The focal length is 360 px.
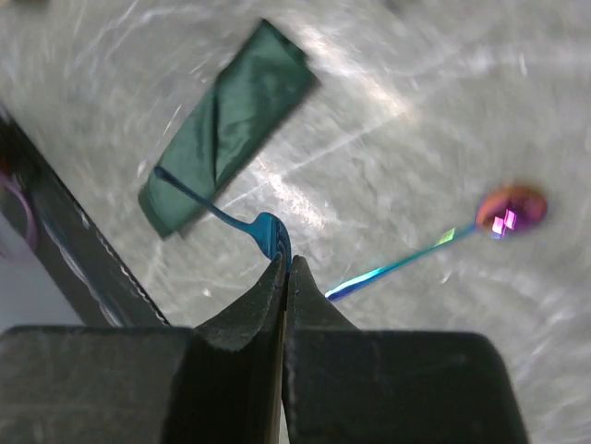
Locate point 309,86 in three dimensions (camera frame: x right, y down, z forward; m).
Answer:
(0.007, -0.133, 0.361)

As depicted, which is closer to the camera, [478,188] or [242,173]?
[478,188]

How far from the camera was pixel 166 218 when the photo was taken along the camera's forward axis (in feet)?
1.346

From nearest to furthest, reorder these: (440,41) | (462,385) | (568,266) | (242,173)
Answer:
1. (462,385)
2. (568,266)
3. (440,41)
4. (242,173)

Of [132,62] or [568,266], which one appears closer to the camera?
[568,266]

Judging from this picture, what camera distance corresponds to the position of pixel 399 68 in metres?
0.326

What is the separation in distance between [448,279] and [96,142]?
466 millimetres

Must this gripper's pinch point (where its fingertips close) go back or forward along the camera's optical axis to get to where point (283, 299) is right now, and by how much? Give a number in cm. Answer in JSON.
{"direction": "back", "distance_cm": 4.9}

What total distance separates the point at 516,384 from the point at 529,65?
0.263 m

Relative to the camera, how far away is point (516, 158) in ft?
0.967

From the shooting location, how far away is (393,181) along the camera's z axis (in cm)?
33.5

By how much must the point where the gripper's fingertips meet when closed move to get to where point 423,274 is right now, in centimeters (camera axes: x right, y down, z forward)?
(11.5, 3.1, 18.0)

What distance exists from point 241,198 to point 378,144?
0.158 metres

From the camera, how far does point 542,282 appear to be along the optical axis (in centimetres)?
29.3

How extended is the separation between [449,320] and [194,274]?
284 millimetres

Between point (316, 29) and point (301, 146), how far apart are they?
0.115 metres

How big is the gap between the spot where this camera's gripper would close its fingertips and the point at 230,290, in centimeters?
28.2

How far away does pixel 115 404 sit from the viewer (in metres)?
0.030

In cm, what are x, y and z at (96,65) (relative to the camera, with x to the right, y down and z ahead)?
(-27.4, -20.6, 47.7)

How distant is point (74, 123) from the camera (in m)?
0.501

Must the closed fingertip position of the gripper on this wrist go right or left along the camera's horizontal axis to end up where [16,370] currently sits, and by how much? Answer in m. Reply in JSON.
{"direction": "left", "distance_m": 0.020}

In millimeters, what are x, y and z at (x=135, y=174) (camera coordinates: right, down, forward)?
(-213, -58, 461)

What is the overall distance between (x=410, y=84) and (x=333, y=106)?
7.3 cm

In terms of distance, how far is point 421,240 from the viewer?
328mm

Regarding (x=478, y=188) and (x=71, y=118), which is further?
(x=71, y=118)

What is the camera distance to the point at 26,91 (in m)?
0.539

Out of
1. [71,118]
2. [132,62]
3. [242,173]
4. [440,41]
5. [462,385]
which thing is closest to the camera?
[462,385]
